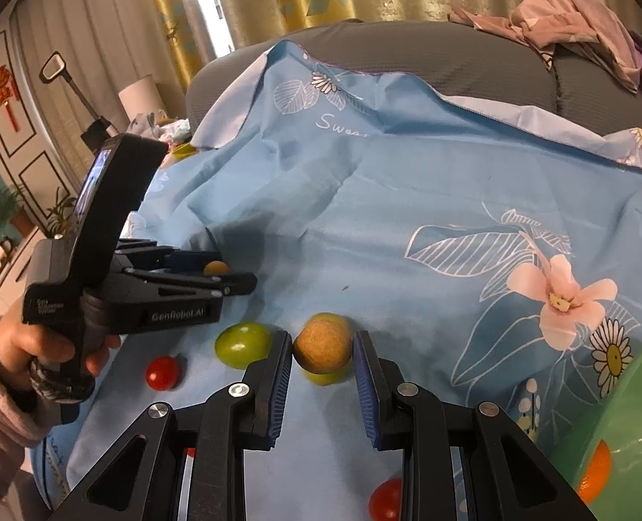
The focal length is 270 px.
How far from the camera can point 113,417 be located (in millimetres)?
146

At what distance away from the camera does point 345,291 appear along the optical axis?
0.21 m

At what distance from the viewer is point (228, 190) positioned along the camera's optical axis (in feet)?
1.14

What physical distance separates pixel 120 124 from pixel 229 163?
126.4 centimetres

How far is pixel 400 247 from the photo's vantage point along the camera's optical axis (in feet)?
0.63

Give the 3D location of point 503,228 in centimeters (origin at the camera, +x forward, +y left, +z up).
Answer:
(17.3, -13.8, 2.5)

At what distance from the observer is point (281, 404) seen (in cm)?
8.4

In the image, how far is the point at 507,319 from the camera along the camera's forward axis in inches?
5.19

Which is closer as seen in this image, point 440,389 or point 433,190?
point 440,389

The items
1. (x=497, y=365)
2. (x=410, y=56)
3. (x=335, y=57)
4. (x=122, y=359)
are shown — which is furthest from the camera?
(x=335, y=57)

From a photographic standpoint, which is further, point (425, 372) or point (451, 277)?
point (451, 277)

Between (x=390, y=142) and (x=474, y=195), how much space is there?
0.550 ft

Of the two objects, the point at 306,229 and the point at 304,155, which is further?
the point at 304,155

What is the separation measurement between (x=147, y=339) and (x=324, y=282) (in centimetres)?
16.4

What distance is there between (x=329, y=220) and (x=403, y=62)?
0.32 metres

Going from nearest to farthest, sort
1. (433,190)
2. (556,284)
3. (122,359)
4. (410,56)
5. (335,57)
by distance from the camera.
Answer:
1. (556,284)
2. (122,359)
3. (433,190)
4. (410,56)
5. (335,57)

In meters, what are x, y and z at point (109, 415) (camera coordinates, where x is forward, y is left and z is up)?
(0.144, 0.172, -0.124)

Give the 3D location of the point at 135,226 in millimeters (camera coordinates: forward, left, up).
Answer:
(310, 254, 48)

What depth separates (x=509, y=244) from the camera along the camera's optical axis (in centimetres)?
16.1

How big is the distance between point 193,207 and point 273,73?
0.29 m

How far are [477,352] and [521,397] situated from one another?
45 millimetres

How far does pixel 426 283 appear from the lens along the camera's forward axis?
18.6cm

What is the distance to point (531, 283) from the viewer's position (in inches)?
5.43
